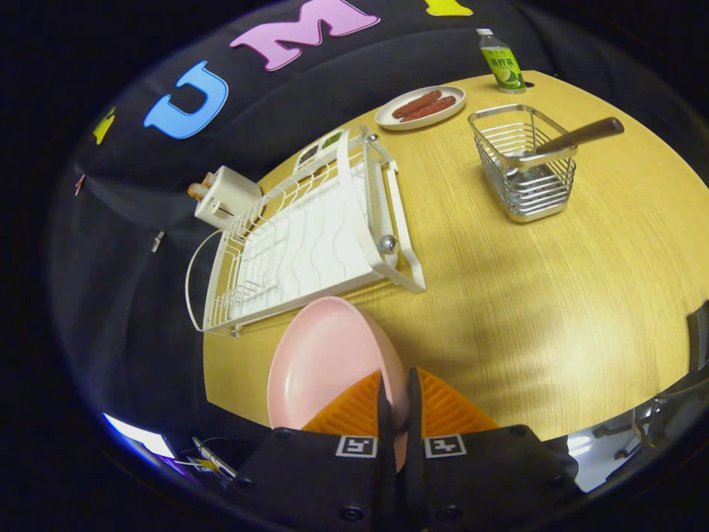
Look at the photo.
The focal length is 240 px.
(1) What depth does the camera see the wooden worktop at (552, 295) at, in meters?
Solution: approx. 0.157 m
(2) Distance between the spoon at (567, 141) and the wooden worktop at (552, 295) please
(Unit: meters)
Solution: approx. 0.149 m
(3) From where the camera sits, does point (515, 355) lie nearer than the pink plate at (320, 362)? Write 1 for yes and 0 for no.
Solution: 1
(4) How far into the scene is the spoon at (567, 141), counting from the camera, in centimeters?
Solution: approx. 8.4 cm
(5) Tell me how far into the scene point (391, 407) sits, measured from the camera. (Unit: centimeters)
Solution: approx. 9.4 cm
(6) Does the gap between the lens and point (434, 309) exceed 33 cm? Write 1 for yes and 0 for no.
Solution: 0
